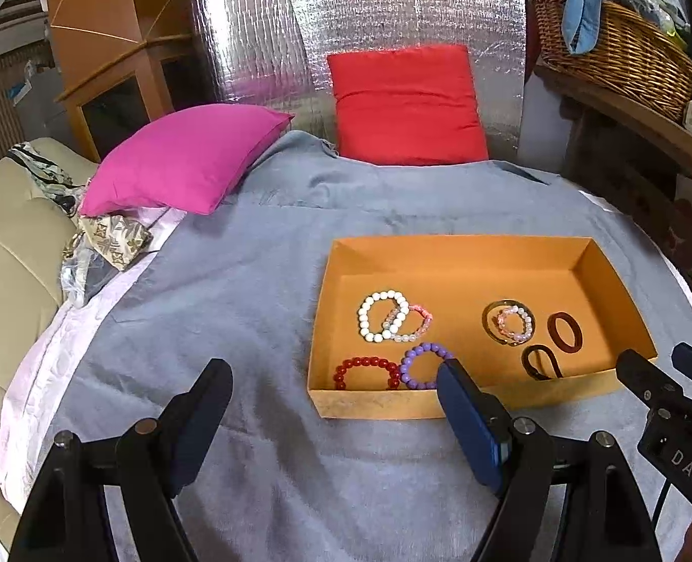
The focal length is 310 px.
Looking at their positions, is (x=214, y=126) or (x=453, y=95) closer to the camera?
(x=214, y=126)

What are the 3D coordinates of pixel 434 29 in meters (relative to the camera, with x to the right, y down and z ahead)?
(0.266, -0.727, 0.659)

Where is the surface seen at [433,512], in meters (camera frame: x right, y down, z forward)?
(0.076, 0.193, 0.200)

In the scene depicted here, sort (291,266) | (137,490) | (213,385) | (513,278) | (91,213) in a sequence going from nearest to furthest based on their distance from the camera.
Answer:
(137,490) → (213,385) → (513,278) → (291,266) → (91,213)

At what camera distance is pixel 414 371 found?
0.975 feet

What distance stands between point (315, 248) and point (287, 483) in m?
0.332

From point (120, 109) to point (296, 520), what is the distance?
106.7 cm

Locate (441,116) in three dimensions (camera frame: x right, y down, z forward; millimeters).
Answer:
(251, -426, 703)

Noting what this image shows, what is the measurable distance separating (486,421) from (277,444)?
9.54 inches

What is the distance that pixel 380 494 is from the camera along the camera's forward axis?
0.220 metres

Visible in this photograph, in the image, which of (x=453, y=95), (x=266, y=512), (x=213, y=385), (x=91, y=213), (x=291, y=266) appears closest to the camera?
(x=213, y=385)

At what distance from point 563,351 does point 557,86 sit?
0.836 metres

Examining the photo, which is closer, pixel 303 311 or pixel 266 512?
pixel 266 512

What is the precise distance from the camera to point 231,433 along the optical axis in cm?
27.1

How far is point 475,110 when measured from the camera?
0.710 m

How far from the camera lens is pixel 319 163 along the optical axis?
0.612 metres

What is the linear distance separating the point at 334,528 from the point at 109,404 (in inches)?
12.29

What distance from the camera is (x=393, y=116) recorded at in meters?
0.720

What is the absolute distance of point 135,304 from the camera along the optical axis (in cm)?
41.4

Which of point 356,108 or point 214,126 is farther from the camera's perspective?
point 356,108

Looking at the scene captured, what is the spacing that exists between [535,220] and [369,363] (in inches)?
15.57

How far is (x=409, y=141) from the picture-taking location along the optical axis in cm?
71.5

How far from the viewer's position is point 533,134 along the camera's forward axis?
85.1 cm
